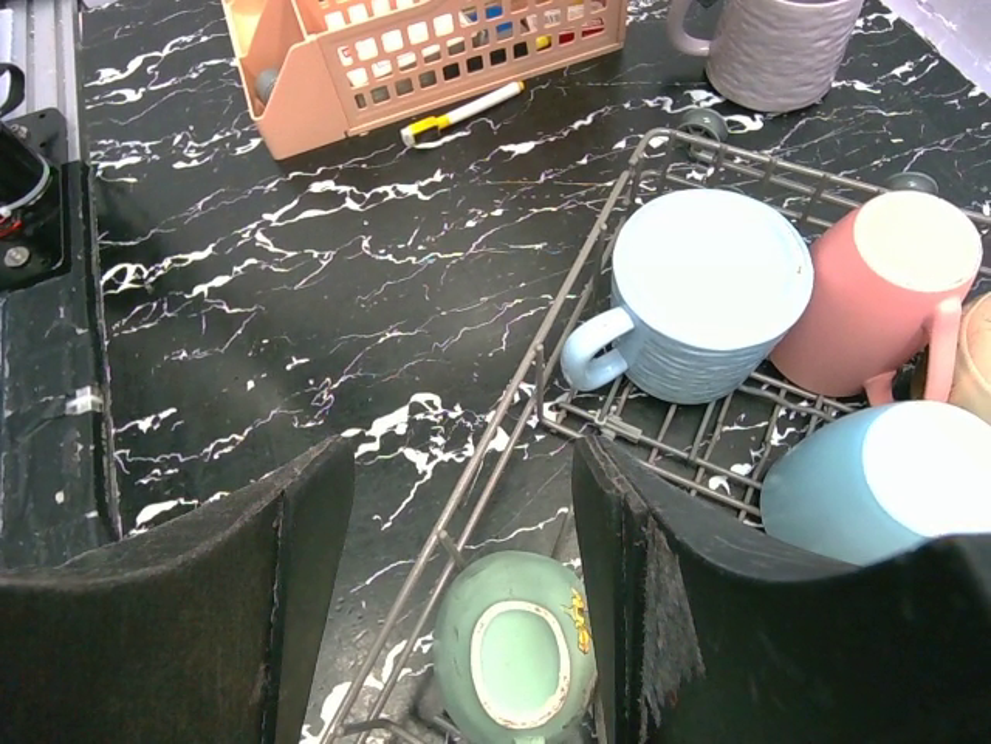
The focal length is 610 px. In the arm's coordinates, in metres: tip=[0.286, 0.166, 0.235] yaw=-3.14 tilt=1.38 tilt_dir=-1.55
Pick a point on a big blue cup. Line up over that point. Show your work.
Big blue cup: pixel (889, 479)
Spot straight below the gripper: (500, 569)
Error right in the image ≈ 0.158 m
Error up in the image ≈ 0.022 m
Image right, in the arm's axes = (cos(yaw), sin(yaw)) = (cos(-3.14), sin(-3.14)) = (-1.000, -0.002)
Image up, in the arm's axes = (-sin(yaw), cos(yaw)) = (0.002, -1.000)
Move = error right × image right + error up × image up = 0.158 × (-1.000, -0.002) + 0.022 × (0.002, -1.000) = (-0.158, -0.022) m
New position = tip + move = (0.286, 0.166) + (-0.158, -0.022) = (0.128, 0.144) m
Distance to move = √((-0.158)² + (-0.022)²) = 0.160 m
Lined up already (within 0.02 m)? 0.160 ≥ 0.02, so no
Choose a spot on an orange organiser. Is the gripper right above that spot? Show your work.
Orange organiser: pixel (335, 70)
Spot straight below the gripper: (500, 569)
Error right in the image ≈ -0.121 m
Error up in the image ≈ 0.372 m
Image right, in the arm's axes = (cos(yaw), sin(yaw)) = (cos(-3.14), sin(-3.14)) = (-1.000, -0.002)
Image up, in the arm's axes = (-sin(yaw), cos(yaw)) = (0.002, -1.000)
Move = error right × image right + error up × image up = -0.121 × (-1.000, -0.002) + 0.372 × (0.002, -1.000) = (0.122, -0.372) m
New position = tip + move = (0.286, 0.166) + (0.122, -0.372) = (0.408, -0.206) m
Distance to move = √(0.122² + (-0.372)²) = 0.391 m
Lined up (within 0.02 m)? 0.391 ≥ 0.02, so no
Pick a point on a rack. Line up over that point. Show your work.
Rack: pixel (717, 448)
Spot straight below the gripper: (500, 569)
Error right in the image ≈ 0.128 m
Error up in the image ≈ 0.081 m
Image right, in the arm's axes = (cos(yaw), sin(yaw)) = (cos(-3.14), sin(-3.14)) = (-1.000, -0.002)
Image up, in the arm's axes = (-sin(yaw), cos(yaw)) = (0.002, -1.000)
Move = error right × image right + error up × image up = 0.128 × (-1.000, -0.002) + 0.081 × (0.002, -1.000) = (-0.128, -0.081) m
New position = tip + move = (0.286, 0.166) + (-0.128, -0.081) = (0.158, 0.085) m
Distance to move = √((-0.128)² + (-0.081)²) = 0.151 m
Lined up already (within 0.02 m)? 0.151 ≥ 0.02, so no
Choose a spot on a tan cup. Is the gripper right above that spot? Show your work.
Tan cup: pixel (968, 349)
Spot straight below the gripper: (500, 569)
Error right in the image ≈ 0.233 m
Error up in the image ≈ 0.096 m
Image right, in the arm's axes = (cos(yaw), sin(yaw)) = (cos(-3.14), sin(-3.14)) = (-1.000, -0.002)
Image up, in the arm's axes = (-sin(yaw), cos(yaw)) = (0.002, -1.000)
Move = error right × image right + error up × image up = 0.233 × (-1.000, -0.002) + 0.096 × (0.002, -1.000) = (-0.233, -0.096) m
New position = tip + move = (0.286, 0.166) + (-0.233, -0.096) = (0.053, 0.070) m
Distance to move = √((-0.233)² + (-0.096)²) = 0.252 m
Lined up (within 0.02 m)? 0.252 ≥ 0.02, so no
